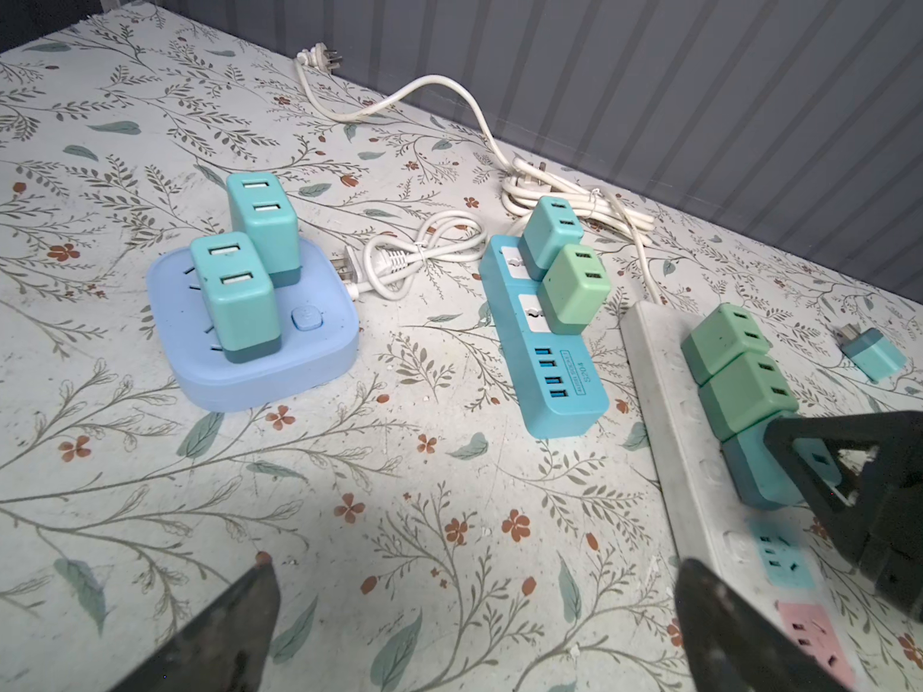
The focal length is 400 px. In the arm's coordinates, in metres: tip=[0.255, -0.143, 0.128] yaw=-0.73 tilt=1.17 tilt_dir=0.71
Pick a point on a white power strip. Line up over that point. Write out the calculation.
White power strip: at (742, 539)
Going straight down, the gripper lands at: (395, 645)
Gap right in the image ≈ 0.192 m
Gap up in the image ≈ 0.047 m
Image right, in the arm's axes = (cos(yaw), sin(yaw)) = (cos(-0.73), sin(-0.73)) = (0.745, -0.667)
Image up, in the arm's axes = (-sin(yaw), cos(yaw)) = (0.667, 0.745)
Move = gap right · image right + gap up · image up = 0.192 · (0.745, -0.667) + 0.047 · (0.667, 0.745) = (0.174, -0.093) m
New position = tip + move = (0.255, -0.143) + (0.174, -0.093) = (0.429, -0.236) m
Length of the move = √(0.174² + (-0.093)²) = 0.197 m
Lined up already (within 0.02 m)? 0.197 ≥ 0.02, so no
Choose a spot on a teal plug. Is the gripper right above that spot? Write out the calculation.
Teal plug: at (552, 230)
Going straight down, the gripper lands at: (395, 645)
Gap right in the image ≈ 0.073 m
Gap up in the image ≈ 0.221 m
Image right, in the arm's axes = (cos(yaw), sin(yaw)) = (cos(-0.73), sin(-0.73)) = (0.745, -0.667)
Image up, in the arm's axes = (-sin(yaw), cos(yaw)) = (0.667, 0.745)
Move = gap right · image right + gap up · image up = 0.073 · (0.745, -0.667) + 0.221 · (0.667, 0.745) = (0.202, 0.116) m
New position = tip + move = (0.255, -0.143) + (0.202, 0.116) = (0.457, -0.027) m
Length of the move = √(0.202² + 0.116²) = 0.233 m
Lined up (within 0.02 m)? 0.233 ≥ 0.02, so no
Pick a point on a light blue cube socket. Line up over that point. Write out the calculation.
Light blue cube socket: at (236, 287)
Going straight down, the gripper lands at: (395, 645)
Gap right in the image ≈ -0.094 m
Gap up in the image ≈ 0.112 m
Image right, in the arm's axes = (cos(yaw), sin(yaw)) = (cos(-0.73), sin(-0.73)) = (0.745, -0.667)
Image up, in the arm's axes = (-sin(yaw), cos(yaw)) = (0.667, 0.745)
Move = gap right · image right + gap up · image up = -0.094 · (0.745, -0.667) + 0.112 · (0.667, 0.745) = (0.005, 0.146) m
New position = tip + move = (0.255, -0.143) + (0.005, 0.146) = (0.260, 0.003) m
Length of the move = √(0.005² + 0.146²) = 0.146 m
Lined up already (within 0.02 m)? 0.146 ≥ 0.02, so no
